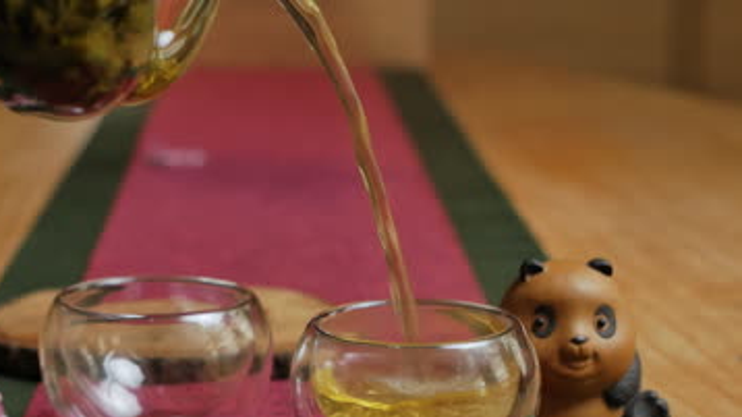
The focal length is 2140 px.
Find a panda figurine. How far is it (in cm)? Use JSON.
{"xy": [585, 353], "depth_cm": 66.3}
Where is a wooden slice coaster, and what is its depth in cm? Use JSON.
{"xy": [32, 312], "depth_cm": 79.1}
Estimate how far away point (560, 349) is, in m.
0.67
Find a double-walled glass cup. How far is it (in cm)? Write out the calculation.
Pixel: (415, 399)
Endpoints: (295, 397), (535, 401)
Apparent size = sqrt((535 - 295)^2 + (401 - 397)^2) = 240 px
Physical size: about 6.9 cm
Depth = focal length * physical size / apparent size = 2140 * 6.9 / 240 = 61.5 cm
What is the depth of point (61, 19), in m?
0.56
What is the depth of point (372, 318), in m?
0.66
